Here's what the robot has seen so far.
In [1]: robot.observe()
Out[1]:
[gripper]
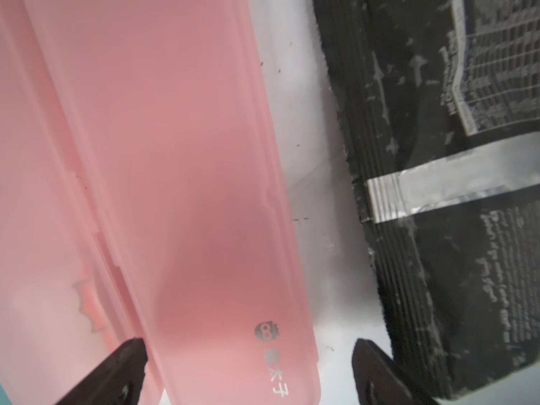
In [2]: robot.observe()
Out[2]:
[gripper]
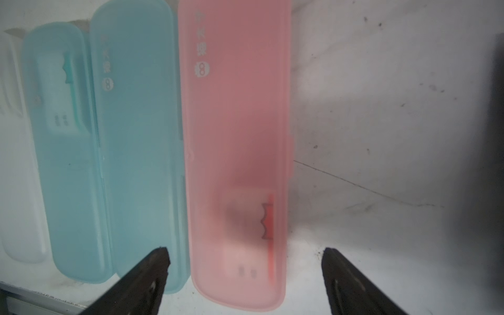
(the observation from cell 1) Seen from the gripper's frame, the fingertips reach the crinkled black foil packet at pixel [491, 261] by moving 9 centimeters right, 3 centimeters up and 1 centimeter forward.
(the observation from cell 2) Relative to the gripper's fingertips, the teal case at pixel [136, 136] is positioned 9 centimeters left, 4 centimeters up and 7 centimeters forward.
